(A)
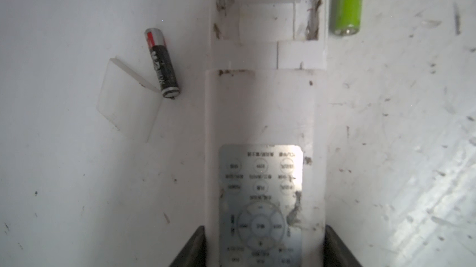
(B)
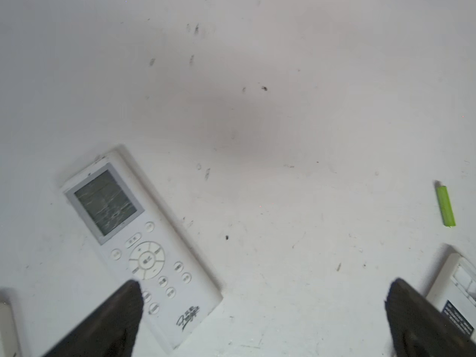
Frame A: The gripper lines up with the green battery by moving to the right.
